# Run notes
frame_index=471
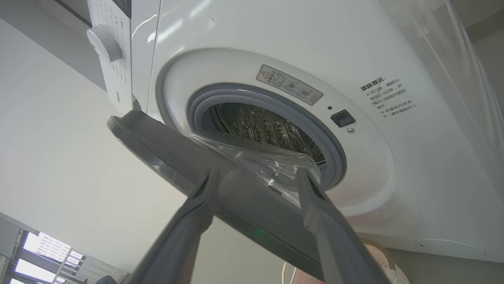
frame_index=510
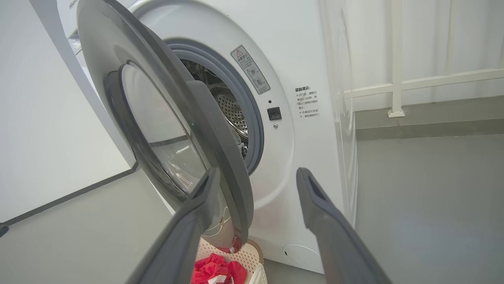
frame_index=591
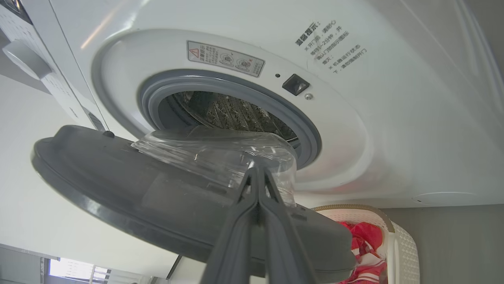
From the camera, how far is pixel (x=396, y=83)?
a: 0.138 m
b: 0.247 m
a
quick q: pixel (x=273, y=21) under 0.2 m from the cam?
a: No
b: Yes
b
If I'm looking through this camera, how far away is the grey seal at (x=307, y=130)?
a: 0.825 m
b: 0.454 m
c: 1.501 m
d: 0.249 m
d
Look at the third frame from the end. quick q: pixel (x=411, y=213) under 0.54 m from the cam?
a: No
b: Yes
b
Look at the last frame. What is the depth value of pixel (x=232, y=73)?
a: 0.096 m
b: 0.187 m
b
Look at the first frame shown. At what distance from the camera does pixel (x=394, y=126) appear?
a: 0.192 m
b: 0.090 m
a
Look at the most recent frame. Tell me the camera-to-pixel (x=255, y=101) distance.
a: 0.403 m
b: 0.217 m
b
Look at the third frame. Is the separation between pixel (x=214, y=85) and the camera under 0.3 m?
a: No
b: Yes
b
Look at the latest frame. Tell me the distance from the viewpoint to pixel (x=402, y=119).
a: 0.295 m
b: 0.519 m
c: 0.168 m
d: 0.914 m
c
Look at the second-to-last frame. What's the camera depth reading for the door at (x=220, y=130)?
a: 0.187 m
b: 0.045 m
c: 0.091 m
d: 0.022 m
a
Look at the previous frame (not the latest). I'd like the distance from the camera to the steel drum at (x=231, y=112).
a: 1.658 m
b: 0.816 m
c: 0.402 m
c
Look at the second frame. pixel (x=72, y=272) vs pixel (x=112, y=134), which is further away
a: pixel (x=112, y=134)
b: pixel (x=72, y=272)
a
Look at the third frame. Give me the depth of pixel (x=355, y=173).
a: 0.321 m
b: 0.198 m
a
